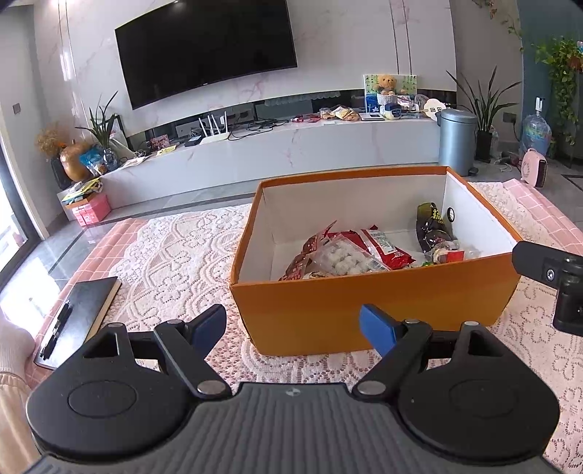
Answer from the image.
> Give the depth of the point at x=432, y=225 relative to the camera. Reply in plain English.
It's 38 cm away.
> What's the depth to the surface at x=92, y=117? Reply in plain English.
Looks like 147 cm.
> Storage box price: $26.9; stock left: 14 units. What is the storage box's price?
$26.9
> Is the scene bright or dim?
Bright
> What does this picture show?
An open box holding several packets sits on a patterned tablecloth in front of black gripper parts, with a wall-mounted TV and plants in the background.
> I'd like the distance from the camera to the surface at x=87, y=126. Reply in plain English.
Estimated at 160 cm.
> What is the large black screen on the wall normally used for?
Watching videos or showing presentations
